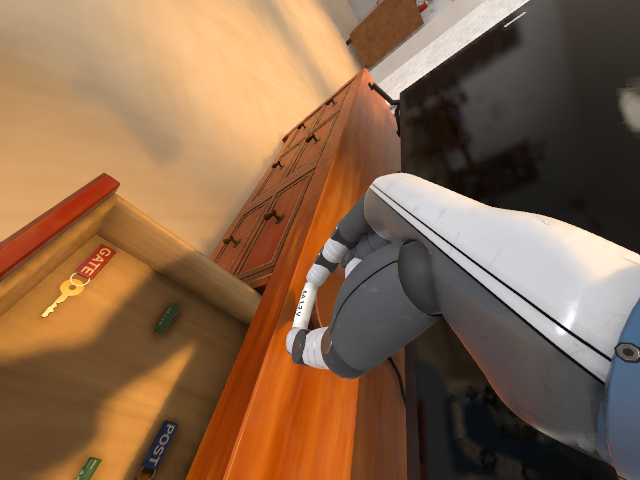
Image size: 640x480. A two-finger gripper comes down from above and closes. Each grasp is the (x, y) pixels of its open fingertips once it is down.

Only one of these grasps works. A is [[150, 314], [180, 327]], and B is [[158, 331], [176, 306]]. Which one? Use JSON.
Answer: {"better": "A", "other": "too_narrow"}

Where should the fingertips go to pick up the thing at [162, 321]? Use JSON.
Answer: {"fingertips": [[155, 313], [178, 325]]}

